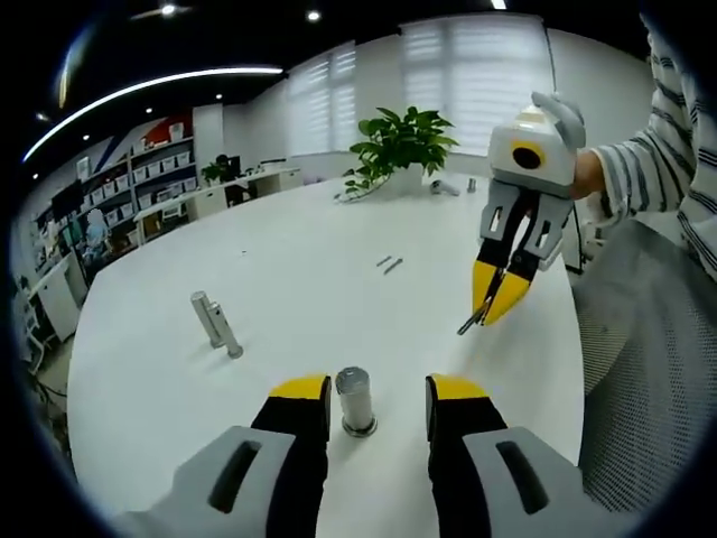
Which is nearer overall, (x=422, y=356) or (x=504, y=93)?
(x=422, y=356)

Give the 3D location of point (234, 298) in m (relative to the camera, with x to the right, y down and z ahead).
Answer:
(-0.203, 0.036, 0.299)

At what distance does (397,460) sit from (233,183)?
3223 mm

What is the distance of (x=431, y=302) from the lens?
29.1 cm

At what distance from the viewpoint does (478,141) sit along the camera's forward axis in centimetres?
197.5

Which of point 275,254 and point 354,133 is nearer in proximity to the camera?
point 275,254

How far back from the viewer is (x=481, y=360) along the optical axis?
205 millimetres

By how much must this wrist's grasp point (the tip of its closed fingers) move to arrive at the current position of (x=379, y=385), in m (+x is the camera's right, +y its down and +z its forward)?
(0.000, 0.037, 0.073)

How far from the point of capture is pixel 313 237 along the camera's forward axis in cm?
49.7

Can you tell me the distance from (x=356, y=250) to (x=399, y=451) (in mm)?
345

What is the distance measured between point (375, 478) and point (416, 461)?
0.101 ft

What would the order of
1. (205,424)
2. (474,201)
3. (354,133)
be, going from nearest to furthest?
1. (205,424)
2. (474,201)
3. (354,133)

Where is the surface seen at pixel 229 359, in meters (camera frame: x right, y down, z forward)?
(-0.154, 0.090, 0.204)

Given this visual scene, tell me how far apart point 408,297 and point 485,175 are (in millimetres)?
2331

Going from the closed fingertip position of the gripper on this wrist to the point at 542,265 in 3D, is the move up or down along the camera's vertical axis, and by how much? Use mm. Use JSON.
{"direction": "up", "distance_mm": 65}

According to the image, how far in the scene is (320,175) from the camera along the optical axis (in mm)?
3397

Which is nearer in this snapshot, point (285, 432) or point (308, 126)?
point (285, 432)

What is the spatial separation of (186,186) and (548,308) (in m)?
5.21

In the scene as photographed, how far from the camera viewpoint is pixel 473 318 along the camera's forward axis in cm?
17.0

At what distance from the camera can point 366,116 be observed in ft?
8.35

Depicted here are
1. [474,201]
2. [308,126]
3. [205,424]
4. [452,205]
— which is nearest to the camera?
[205,424]

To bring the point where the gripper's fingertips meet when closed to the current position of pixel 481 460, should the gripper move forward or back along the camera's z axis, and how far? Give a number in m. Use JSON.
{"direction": "back", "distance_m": 0.072}

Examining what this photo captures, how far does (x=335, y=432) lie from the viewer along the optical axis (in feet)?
0.49

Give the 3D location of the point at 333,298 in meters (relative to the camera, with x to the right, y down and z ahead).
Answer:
(-0.054, 0.032, 0.302)

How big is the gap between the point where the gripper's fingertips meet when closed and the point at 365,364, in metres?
0.10

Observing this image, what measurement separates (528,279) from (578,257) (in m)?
2.51

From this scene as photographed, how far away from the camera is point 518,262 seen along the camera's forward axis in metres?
0.16
